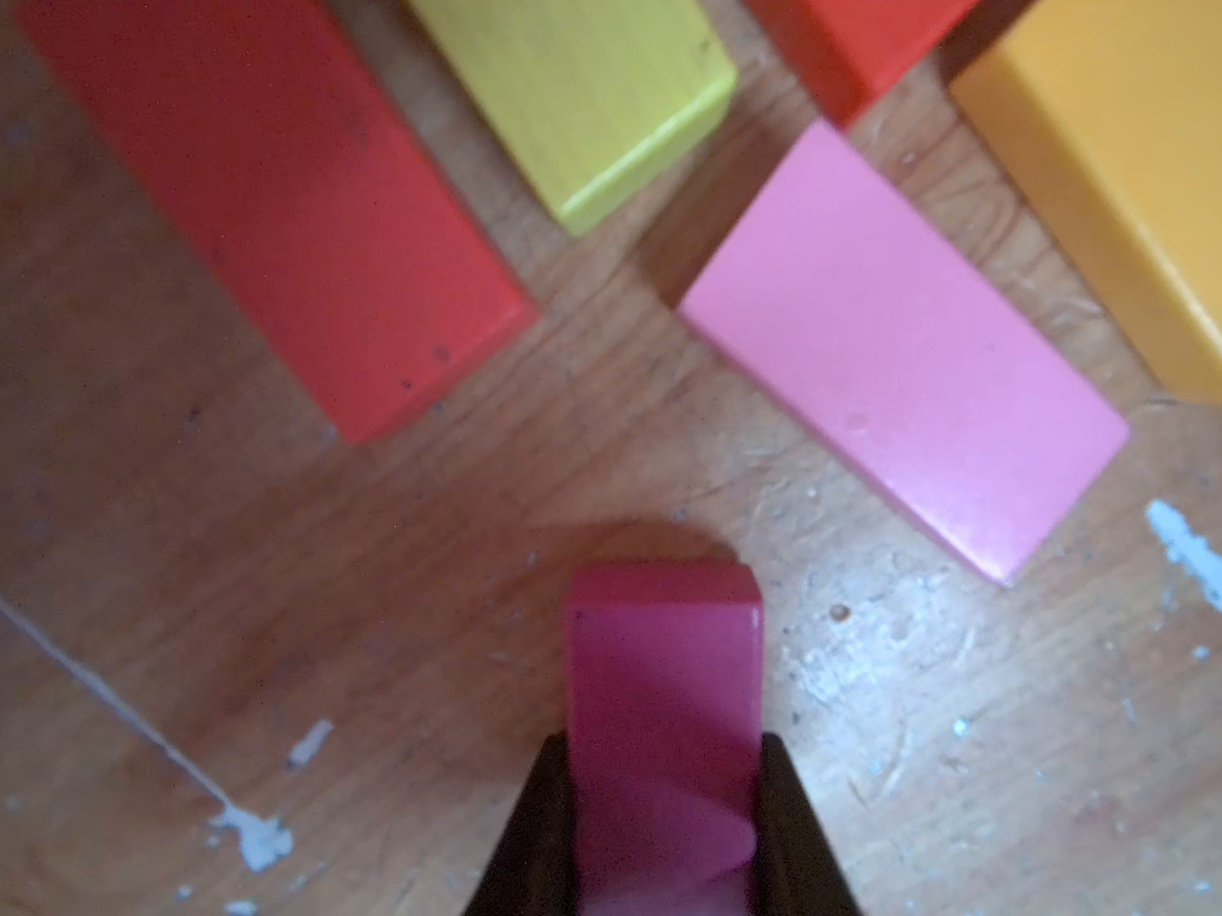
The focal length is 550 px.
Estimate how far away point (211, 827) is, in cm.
9.3
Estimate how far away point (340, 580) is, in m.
0.087
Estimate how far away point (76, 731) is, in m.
0.089
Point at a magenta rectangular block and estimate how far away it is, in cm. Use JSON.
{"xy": [837, 297], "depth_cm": 6.7}
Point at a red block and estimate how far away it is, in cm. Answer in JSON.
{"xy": [216, 76], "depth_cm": 6.4}
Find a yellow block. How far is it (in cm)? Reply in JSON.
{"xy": [1153, 104], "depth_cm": 6.6}
